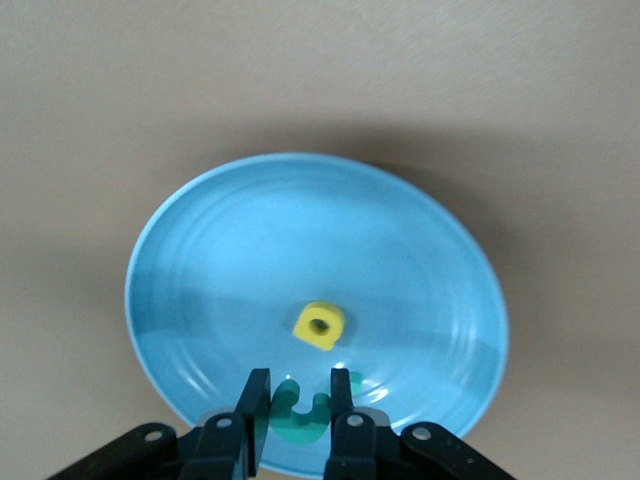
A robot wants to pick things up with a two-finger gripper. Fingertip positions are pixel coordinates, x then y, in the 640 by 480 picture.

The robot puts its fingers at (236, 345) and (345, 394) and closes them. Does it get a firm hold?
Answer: No

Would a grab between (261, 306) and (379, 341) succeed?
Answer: Yes

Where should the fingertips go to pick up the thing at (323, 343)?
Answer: [[284, 303], [357, 341]]

